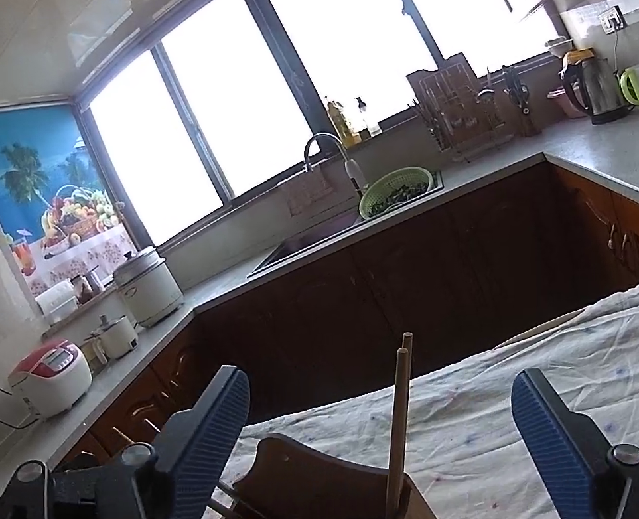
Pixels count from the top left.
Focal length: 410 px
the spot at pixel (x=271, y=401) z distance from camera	1.7 meters
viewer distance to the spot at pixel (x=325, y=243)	1.4 meters
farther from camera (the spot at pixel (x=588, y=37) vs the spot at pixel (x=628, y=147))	the spot at pixel (x=588, y=37)
